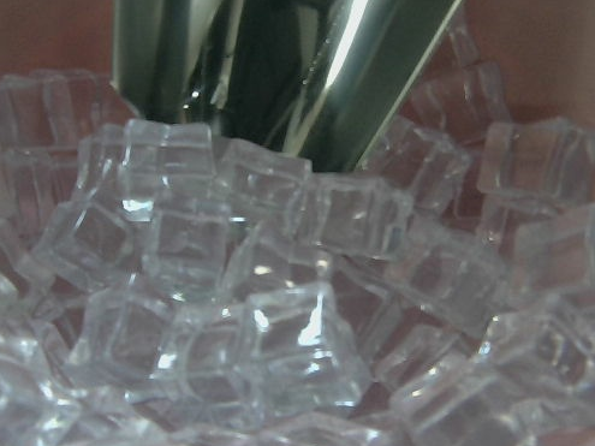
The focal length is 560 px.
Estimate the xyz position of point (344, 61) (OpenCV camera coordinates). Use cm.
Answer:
(1.2, -4.2, 14.7)

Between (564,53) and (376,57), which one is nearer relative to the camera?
(376,57)

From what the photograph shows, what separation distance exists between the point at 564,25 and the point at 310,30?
0.08 metres

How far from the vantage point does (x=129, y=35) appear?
0.15m

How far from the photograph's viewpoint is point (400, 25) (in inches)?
5.49

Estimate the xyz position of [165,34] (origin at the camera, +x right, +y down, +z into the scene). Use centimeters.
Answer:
(-3.6, -5.1, 14.9)

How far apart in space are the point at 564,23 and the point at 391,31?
63 millimetres

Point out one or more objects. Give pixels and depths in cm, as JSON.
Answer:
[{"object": "scoop", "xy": [281, 29], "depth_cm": 15.2}]

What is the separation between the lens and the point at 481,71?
18.9 centimetres

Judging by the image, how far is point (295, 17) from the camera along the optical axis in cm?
14.9

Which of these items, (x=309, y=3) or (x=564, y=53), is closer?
(x=309, y=3)

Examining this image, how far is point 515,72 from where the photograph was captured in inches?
7.32

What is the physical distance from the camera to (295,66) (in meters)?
0.15

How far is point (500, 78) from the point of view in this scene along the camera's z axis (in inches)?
7.43

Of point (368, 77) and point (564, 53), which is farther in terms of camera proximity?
point (564, 53)

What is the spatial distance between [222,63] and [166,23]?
0.063 feet

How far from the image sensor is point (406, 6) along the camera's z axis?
13.7 centimetres
